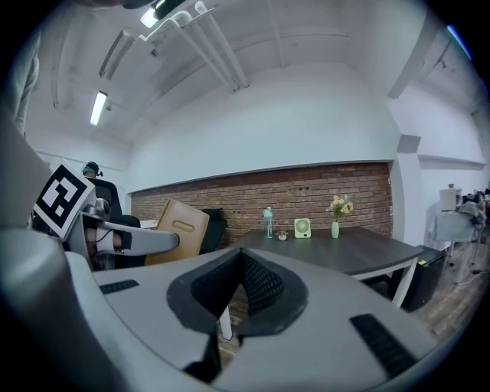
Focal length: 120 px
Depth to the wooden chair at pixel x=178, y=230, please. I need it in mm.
156
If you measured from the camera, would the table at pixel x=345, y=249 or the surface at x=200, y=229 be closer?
surface at x=200, y=229
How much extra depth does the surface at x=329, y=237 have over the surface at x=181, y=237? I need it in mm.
635
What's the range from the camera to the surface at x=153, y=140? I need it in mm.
2118
